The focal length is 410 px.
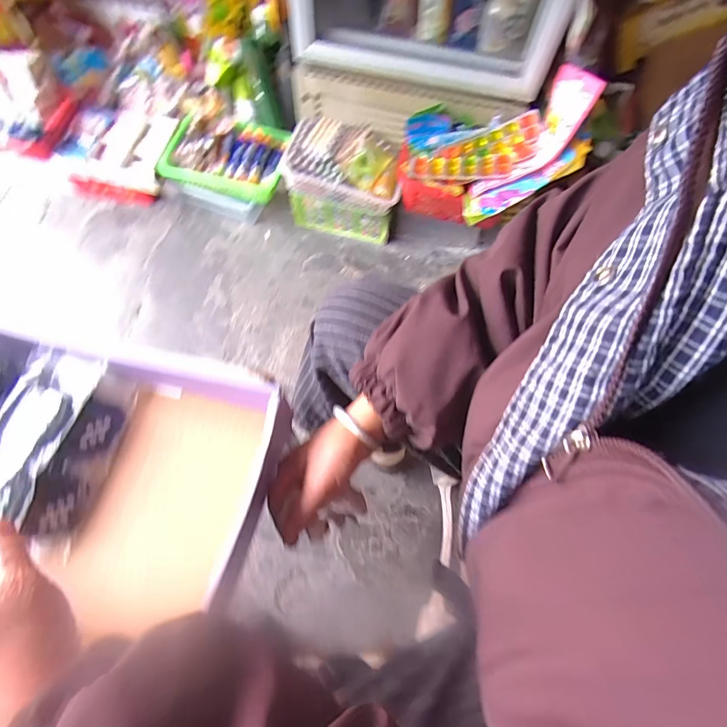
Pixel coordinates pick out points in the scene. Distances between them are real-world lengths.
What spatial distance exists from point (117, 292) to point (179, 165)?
385 mm

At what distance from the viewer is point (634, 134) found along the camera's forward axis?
2.962ft

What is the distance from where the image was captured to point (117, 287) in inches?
43.19

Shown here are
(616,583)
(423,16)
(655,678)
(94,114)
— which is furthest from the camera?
(94,114)

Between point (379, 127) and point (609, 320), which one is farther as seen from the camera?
point (379, 127)

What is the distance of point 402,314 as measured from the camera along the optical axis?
1.206 feet

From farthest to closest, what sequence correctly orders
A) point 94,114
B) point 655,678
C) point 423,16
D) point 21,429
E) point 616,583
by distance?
1. point 94,114
2. point 423,16
3. point 21,429
4. point 616,583
5. point 655,678

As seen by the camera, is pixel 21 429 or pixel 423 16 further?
pixel 423 16

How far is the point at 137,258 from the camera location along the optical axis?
3.509ft

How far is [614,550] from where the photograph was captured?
6.39 inches

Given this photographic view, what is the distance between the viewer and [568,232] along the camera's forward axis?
302mm

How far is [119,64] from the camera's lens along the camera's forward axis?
99.7cm

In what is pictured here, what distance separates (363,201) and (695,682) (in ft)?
3.049

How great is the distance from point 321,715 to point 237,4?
1233 millimetres

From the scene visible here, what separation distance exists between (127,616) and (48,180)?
1.045 metres

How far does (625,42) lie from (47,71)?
117.0 centimetres

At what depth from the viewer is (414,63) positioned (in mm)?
837

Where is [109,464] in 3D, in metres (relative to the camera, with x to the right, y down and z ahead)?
(-0.249, 0.098, 0.401)

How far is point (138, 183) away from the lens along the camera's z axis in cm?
94.7

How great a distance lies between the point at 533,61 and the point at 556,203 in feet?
2.225

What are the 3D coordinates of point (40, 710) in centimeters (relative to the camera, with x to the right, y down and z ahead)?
(-14.5, 15.5, 18.3)

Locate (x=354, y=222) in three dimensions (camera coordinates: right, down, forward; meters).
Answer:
(-0.021, -0.337, 0.982)

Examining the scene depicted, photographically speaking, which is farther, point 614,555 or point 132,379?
point 132,379
